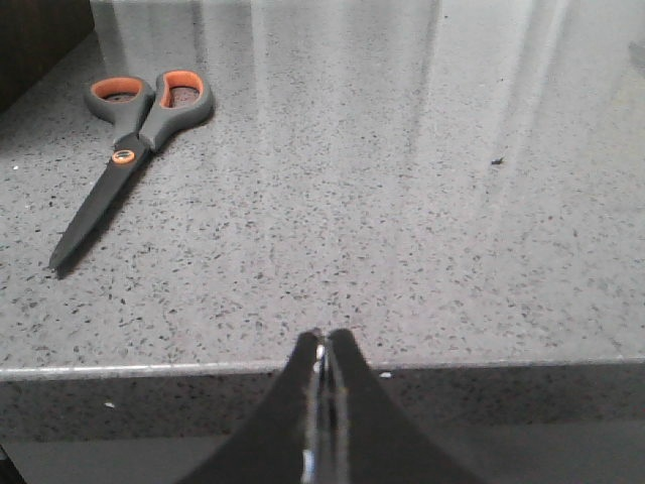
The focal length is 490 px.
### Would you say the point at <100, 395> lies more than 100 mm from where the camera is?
Yes

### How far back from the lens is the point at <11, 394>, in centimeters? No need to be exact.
About 16 cm.

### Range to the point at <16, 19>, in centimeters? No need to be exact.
I'd say 31 cm.

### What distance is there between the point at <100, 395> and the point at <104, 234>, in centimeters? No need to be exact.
Close to 8 cm.

